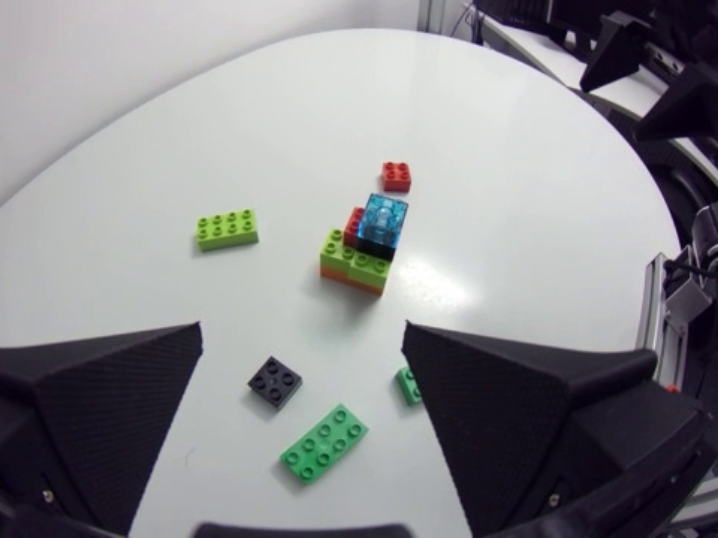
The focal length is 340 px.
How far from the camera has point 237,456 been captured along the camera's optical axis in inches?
9.10

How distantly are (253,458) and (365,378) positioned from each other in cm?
11.4

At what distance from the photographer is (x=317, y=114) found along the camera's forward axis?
0.484m

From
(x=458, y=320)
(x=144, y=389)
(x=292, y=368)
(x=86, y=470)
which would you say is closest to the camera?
(x=86, y=470)

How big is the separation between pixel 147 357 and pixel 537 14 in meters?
1.520

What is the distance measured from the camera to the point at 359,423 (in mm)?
239

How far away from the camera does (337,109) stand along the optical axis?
0.494 m

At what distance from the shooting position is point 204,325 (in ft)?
0.949

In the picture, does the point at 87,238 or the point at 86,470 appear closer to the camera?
the point at 86,470

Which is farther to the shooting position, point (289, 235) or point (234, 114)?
point (234, 114)

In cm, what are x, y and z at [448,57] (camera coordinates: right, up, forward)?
(23.1, 48.3, 66.9)

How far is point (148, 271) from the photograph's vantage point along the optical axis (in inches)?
12.26

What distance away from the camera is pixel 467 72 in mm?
630

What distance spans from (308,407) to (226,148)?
1.168 feet

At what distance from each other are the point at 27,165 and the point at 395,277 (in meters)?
0.641

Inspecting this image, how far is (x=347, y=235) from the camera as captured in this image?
29.2 centimetres

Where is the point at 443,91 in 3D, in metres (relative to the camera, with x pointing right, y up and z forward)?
(0.170, 0.322, 0.561)

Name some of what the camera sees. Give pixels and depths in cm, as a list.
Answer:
- black brick (274, 380): 25.2 cm
- green brick (323, 443): 23.0 cm
